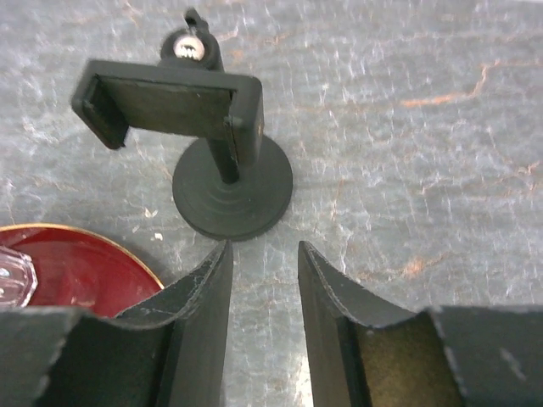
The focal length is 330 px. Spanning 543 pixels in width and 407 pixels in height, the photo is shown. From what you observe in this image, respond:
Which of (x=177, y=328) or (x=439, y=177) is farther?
(x=439, y=177)

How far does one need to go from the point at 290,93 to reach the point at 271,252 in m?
0.168

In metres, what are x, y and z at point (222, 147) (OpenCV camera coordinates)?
(-0.034, -0.041, 0.239)

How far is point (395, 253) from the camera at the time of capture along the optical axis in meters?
0.296

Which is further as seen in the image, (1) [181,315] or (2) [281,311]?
(2) [281,311]

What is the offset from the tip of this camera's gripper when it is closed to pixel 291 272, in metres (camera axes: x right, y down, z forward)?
(0.021, 0.040, 0.143)

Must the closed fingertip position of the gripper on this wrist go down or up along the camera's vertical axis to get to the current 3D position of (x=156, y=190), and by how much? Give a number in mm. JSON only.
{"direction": "up", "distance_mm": 34}

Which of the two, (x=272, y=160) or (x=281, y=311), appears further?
(x=272, y=160)

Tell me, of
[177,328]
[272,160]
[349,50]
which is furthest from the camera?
[349,50]

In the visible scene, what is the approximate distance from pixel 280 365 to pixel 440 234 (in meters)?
0.182

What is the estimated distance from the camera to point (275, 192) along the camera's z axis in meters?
0.298

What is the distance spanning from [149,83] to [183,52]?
0.030m

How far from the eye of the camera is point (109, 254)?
0.288 metres

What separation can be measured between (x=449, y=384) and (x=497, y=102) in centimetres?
39.8

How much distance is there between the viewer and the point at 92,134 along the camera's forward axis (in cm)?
33.8

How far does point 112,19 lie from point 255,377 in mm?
414

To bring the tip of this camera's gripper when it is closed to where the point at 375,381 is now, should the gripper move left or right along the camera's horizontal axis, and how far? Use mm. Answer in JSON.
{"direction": "right", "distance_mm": 19}

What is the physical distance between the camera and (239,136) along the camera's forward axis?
128 mm

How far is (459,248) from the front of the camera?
0.970ft

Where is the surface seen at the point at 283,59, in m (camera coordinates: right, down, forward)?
(0.015, -0.158, 0.362)

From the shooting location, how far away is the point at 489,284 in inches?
11.25

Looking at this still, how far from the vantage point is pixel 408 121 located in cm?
33.6

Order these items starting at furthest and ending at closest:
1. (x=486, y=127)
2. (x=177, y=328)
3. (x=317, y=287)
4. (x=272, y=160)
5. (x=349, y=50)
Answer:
1. (x=349, y=50)
2. (x=486, y=127)
3. (x=272, y=160)
4. (x=317, y=287)
5. (x=177, y=328)

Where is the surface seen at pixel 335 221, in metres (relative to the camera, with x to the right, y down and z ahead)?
(0.060, 0.016, 0.306)

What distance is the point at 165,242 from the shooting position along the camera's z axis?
303 millimetres

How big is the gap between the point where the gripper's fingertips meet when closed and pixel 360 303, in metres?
0.072

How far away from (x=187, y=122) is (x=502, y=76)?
0.365m
